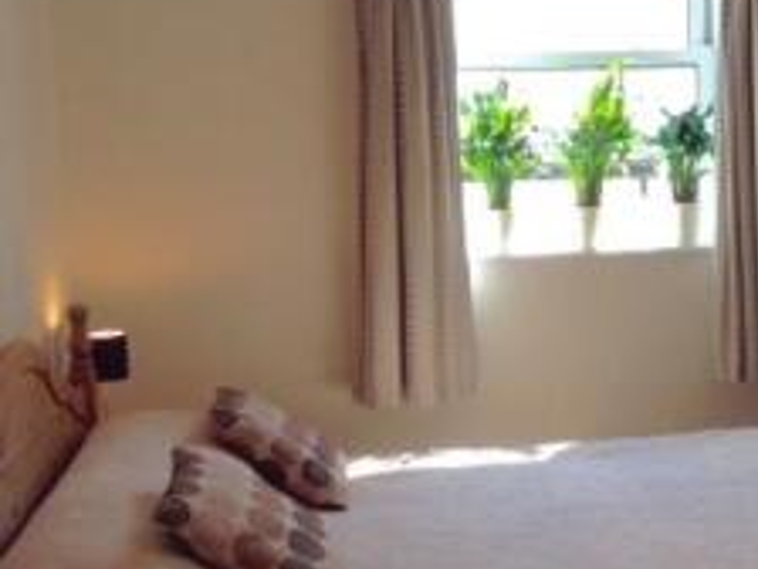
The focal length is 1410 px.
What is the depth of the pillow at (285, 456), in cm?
340.6
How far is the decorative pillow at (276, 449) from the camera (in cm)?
340.6
